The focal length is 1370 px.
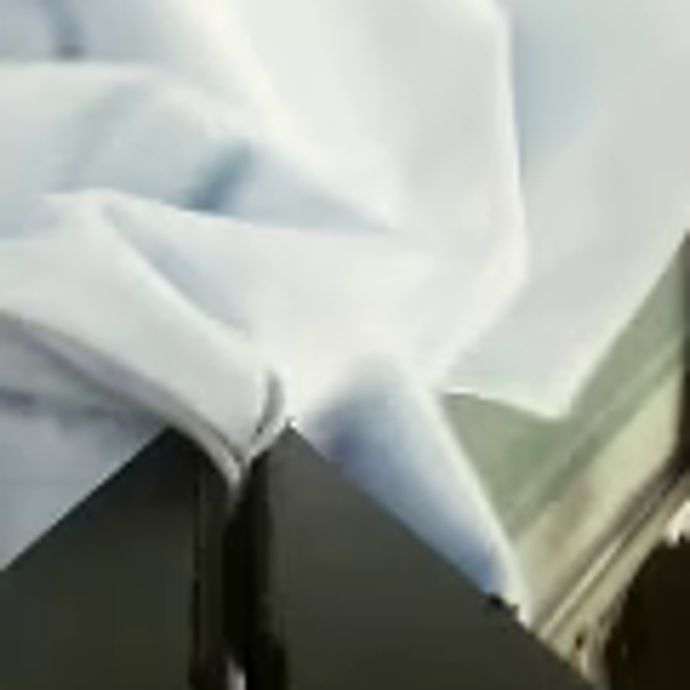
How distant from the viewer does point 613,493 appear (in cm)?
63.9

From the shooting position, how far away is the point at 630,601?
2.196ft

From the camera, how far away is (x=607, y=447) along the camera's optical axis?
623mm

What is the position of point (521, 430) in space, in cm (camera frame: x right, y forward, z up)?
(6.9, 55.0, -3.3)

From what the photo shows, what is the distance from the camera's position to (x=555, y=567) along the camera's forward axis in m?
0.60

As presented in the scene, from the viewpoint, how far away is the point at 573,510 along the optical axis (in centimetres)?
60.5

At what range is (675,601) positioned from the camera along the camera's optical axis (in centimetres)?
66.0

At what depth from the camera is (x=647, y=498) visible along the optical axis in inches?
26.59

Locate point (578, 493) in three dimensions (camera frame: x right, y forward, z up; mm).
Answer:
(101, 608, -64)

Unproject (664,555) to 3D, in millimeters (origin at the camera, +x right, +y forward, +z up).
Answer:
(154, 683, -102)

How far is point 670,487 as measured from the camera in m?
0.70

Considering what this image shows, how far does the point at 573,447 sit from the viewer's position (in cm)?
59.3
